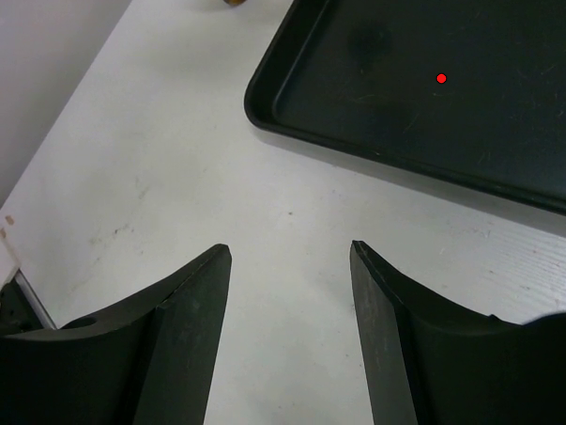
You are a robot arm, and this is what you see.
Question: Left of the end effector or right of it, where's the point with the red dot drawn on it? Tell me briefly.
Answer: Confirmed: right.

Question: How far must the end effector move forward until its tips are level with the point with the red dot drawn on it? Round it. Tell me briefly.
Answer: I'd say 6 in.

